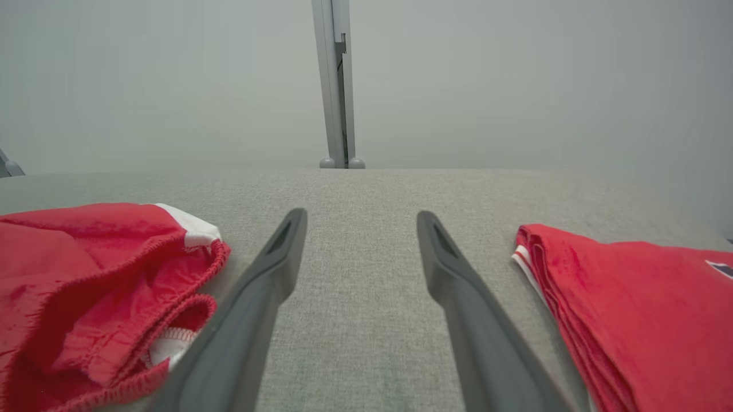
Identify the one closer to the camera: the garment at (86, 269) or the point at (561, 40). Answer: garment at (86, 269)
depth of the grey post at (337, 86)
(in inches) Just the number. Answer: 22.9
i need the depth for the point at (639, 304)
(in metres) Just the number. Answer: 0.148
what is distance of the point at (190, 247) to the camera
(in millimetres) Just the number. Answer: 207
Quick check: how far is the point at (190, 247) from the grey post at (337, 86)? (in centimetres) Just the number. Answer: 47.2
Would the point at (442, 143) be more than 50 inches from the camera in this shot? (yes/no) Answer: no
